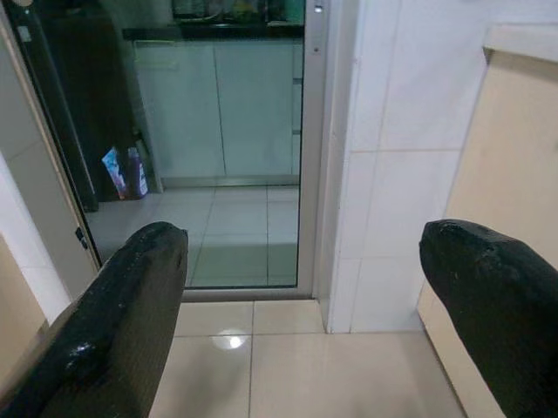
Which lies at the greater depth: the spot at pixel 481,324 or the spot at pixel 212,330? Answer: spot at pixel 212,330
Tell me if the spot at pixel 466,13 is farther away than the spot at pixel 299,326. Answer: no
which is deeper the spot at pixel 125,275 or the spot at pixel 47,117 Answer: spot at pixel 47,117
Could you check if the spot at pixel 358,209 is closer to the camera than 20 in? Answer: no
how far is it the spot at pixel 466,13 to the spot at pixel 125,275
In inches, please. A rough figure will do. Answer: 28
Give an estimate of the distance between the spot at pixel 299,326 and the spot at pixel 47,117. In inches, please. A rough figure will do. Answer: 33
